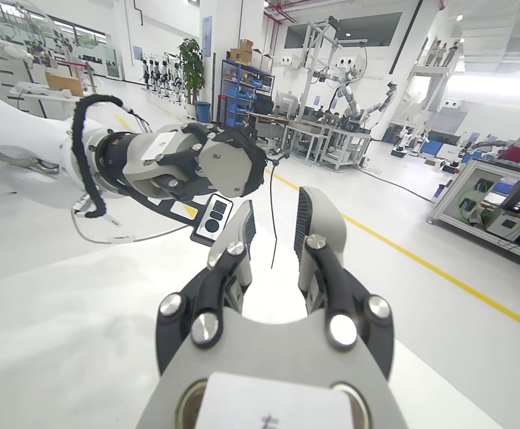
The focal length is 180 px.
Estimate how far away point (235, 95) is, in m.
4.51
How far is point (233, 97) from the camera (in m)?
4.50
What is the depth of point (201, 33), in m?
4.34
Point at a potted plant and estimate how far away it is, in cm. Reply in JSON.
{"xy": [190, 53], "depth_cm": 436.1}
